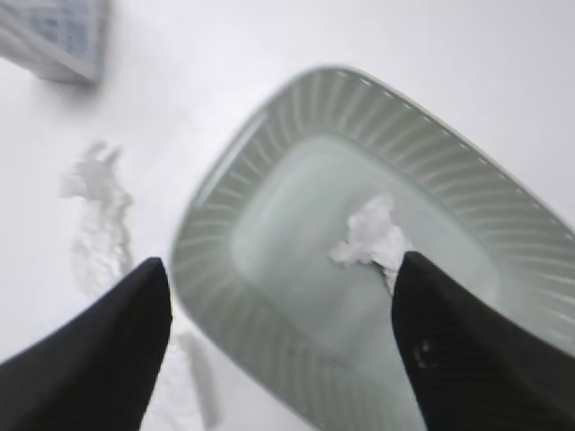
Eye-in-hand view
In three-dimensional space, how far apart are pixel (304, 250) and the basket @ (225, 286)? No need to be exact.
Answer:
58 millimetres
